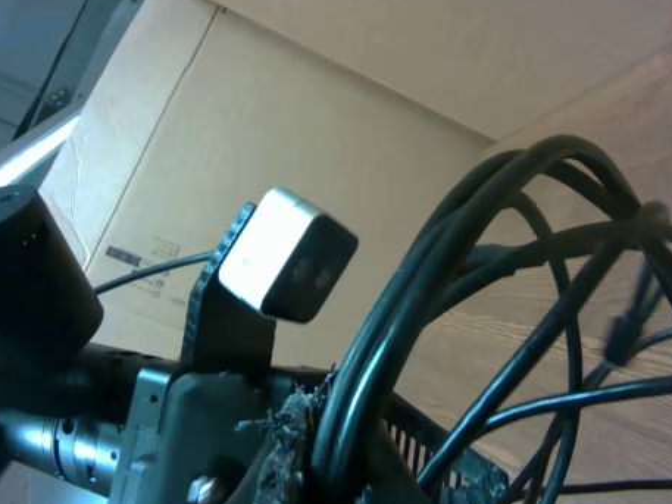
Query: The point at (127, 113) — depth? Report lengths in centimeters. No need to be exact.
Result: Roughly 99 cm.
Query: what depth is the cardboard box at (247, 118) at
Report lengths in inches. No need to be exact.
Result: Approximately 40 in.
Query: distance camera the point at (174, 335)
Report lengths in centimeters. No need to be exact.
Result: Approximately 97 cm.
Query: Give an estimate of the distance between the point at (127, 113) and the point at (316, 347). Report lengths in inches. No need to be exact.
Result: About 25 in apart.
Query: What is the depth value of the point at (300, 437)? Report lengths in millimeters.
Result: I'd say 74 mm.
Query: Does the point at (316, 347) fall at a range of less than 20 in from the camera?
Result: no
